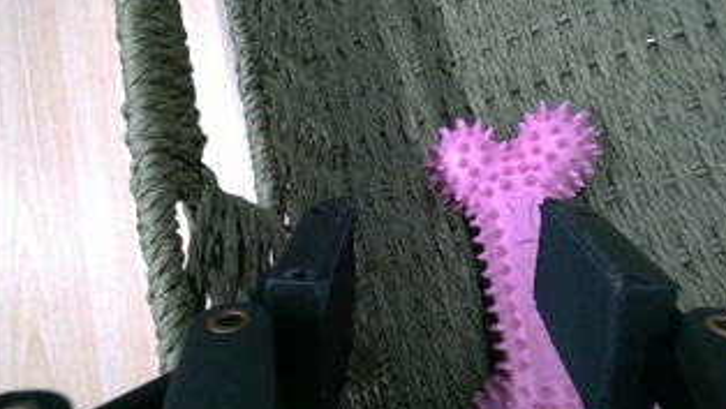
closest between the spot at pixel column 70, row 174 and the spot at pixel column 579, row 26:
the spot at pixel column 579, row 26
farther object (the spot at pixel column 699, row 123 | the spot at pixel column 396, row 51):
the spot at pixel column 396, row 51
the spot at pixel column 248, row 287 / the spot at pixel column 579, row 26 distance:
16.4 centimetres
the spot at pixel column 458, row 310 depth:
18.4 centimetres
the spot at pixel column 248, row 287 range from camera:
9.1 centimetres
